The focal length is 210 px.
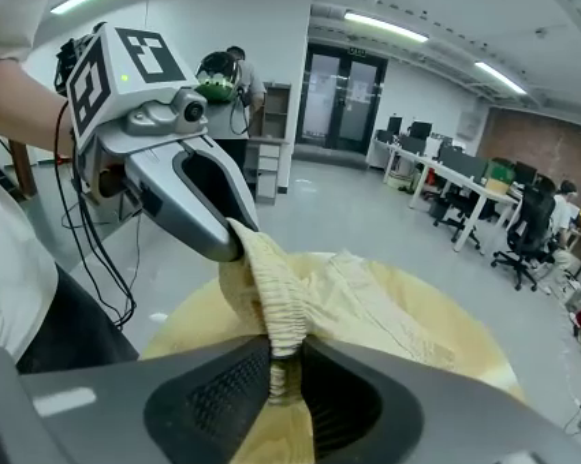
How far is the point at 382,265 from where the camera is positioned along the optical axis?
449 mm

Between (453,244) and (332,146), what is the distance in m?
3.709

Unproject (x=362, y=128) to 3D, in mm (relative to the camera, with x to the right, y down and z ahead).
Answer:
(1766, -2525, 4632)

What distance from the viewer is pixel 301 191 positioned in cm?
286.4

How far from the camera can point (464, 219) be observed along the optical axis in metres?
2.237

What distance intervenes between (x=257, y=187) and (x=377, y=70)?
434.0 centimetres

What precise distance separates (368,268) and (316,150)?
4733 millimetres

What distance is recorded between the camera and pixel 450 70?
3.155 metres

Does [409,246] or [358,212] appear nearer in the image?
[409,246]

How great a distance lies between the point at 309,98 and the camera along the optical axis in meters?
4.360

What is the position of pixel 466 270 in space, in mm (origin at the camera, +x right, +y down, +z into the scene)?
(1765, 385, 1692)

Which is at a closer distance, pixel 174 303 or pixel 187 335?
pixel 187 335

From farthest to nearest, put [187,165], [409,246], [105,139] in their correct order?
[409,246], [187,165], [105,139]

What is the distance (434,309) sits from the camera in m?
0.345

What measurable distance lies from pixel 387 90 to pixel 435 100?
1.257 meters

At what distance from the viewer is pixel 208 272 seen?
1.356m

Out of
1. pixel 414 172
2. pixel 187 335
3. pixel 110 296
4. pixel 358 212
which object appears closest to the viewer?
pixel 187 335

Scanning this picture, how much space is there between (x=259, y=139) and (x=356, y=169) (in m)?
3.063

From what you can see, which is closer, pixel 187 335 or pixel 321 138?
pixel 187 335

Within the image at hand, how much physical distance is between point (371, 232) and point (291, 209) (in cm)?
91.4

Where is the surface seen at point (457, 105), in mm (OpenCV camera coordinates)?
(4149, -3167, 3870)

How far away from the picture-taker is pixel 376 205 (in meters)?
2.811

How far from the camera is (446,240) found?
2.178 meters
